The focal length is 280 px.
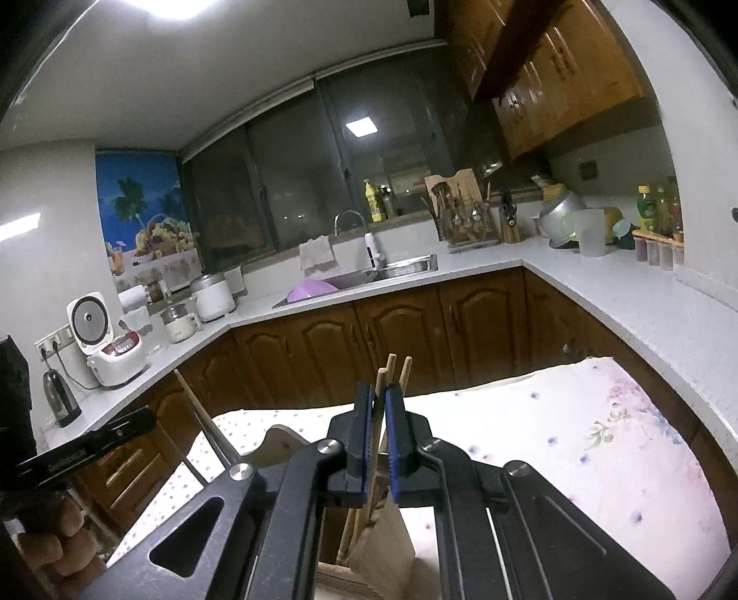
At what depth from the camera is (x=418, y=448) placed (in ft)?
0.249

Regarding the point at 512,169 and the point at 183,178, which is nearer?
the point at 512,169

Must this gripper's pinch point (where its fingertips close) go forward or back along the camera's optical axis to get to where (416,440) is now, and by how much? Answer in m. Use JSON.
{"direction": "back", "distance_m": 0.048}

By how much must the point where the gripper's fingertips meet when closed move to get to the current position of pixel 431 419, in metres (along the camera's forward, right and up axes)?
(0.274, 0.084, -0.118)

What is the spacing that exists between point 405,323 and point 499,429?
0.856 meters

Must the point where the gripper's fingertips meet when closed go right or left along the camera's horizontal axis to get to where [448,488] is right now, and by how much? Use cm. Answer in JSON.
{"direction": "right", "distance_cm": 1.7}

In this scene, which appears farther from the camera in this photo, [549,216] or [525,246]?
[525,246]

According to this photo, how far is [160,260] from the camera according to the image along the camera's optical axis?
5.271ft

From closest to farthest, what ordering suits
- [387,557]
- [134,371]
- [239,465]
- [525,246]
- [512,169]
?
1. [239,465]
2. [387,557]
3. [134,371]
4. [525,246]
5. [512,169]

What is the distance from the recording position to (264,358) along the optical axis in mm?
1401

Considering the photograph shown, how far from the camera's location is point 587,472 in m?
0.218

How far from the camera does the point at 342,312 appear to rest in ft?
4.018

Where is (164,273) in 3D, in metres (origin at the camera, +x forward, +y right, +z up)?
(1.647, -1.533, 0.318)

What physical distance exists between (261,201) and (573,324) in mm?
2041

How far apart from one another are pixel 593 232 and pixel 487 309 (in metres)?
0.536

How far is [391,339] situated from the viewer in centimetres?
122.6

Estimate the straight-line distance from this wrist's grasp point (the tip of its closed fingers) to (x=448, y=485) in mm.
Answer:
71

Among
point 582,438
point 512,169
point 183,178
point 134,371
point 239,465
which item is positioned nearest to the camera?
point 239,465

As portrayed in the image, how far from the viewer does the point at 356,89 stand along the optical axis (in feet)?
4.866

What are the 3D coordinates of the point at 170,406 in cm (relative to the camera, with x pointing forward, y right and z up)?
(91.9, -85.3, -37.5)

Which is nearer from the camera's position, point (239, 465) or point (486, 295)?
point (239, 465)

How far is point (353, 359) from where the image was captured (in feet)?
4.244

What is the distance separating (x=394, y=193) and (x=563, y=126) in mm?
1107

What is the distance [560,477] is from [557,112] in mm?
1142

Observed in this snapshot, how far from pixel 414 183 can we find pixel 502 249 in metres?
0.720

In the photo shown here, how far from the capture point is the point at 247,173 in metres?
1.812

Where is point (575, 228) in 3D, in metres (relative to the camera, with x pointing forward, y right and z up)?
(0.790, 0.715, 0.312)
